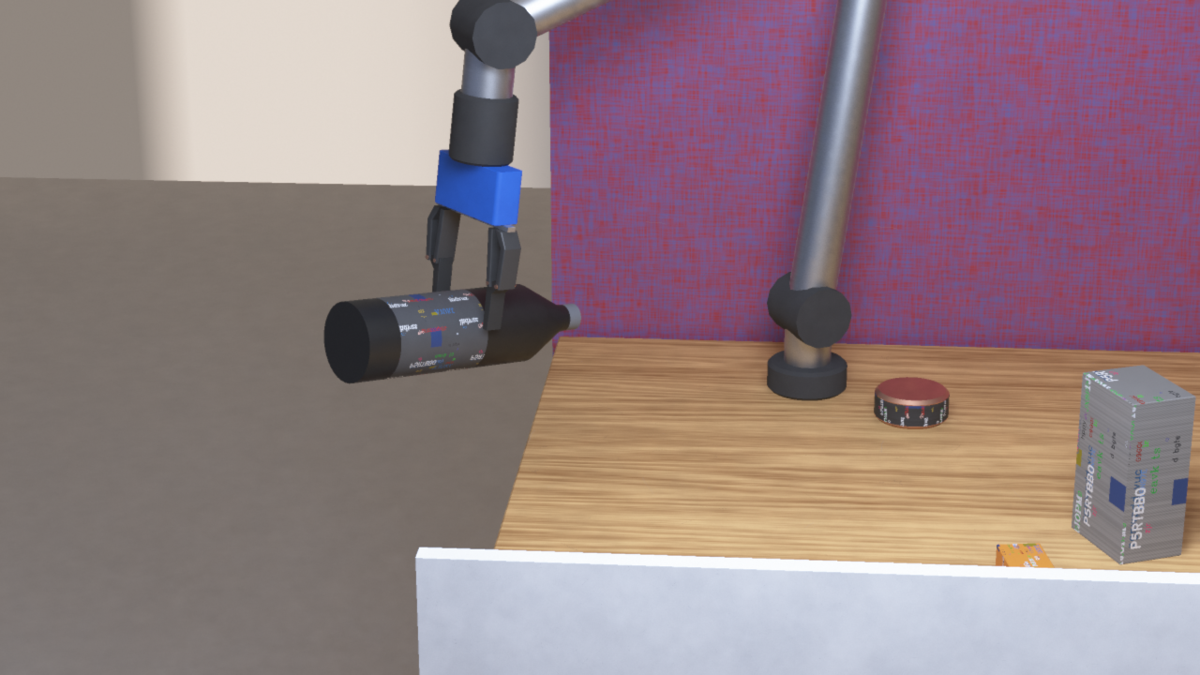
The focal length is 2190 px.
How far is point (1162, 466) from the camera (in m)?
2.130
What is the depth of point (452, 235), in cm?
243.5
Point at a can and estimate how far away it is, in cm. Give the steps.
Position in the image: (911, 403)
Edge pixels: (874, 403), (948, 403)
Size in pixels = 948 - 874 = 74 px
Actual size ≈ 8.3 cm
Depth = focal length · actual size / size in pixels = 2190 · 8.3 / 74 = 245.6 cm
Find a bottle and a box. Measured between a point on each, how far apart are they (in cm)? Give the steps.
Bottle: at (438, 333), depth ≈ 235.1 cm
Box: at (1132, 463), depth ≈ 211.8 cm
Difference across the image ≈ 69.9 cm
Depth difference = 235.1 - 211.8 = 23.3 cm
Total distance = √(difference across the image² + depth difference²) = √(69.9² + 23.3²) = 73.7 cm
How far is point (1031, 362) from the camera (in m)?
2.702
